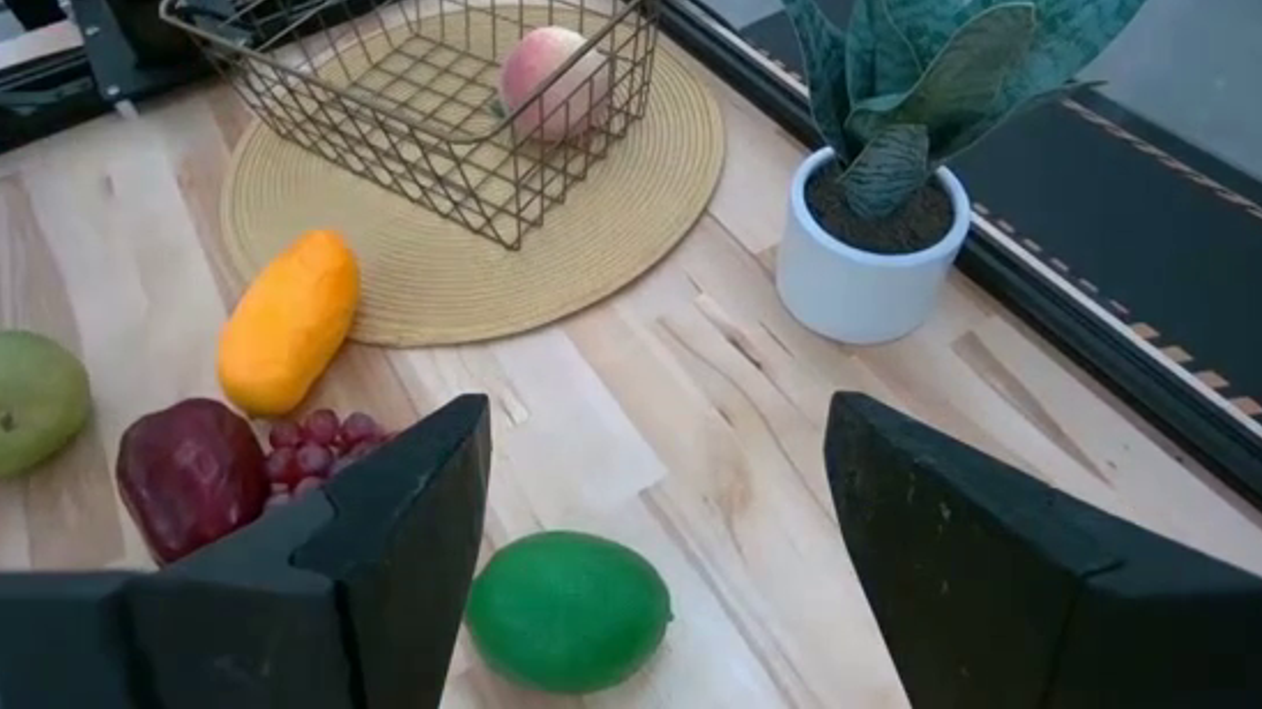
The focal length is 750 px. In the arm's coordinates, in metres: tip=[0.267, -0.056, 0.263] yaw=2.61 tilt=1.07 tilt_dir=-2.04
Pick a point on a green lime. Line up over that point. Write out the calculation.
Green lime: pixel (569, 595)
Where the gripper would land: below the image
Gap right in the image ≈ -0.042 m
Gap up in the image ≈ 0.048 m
Image right, in the arm's axes = (cos(yaw), sin(yaw)) = (cos(2.61), sin(2.61)) = (-0.862, 0.507)
Image up, in the arm's axes = (-sin(yaw), cos(yaw)) = (-0.507, -0.862)
Move = gap right * image right + gap up * image up = -0.042 * (-0.862, 0.507) + 0.048 * (-0.507, -0.862) = (0.012, -0.063) m
Goal = tip + move = (0.267, -0.056) + (0.012, -0.063) = (0.279, -0.119) m
Length of the move = sqrt(0.012^2 + (-0.063)^2) = 0.064 m
Lined up before the move (within 0.02 m)? 0.064 >= 0.02, so no
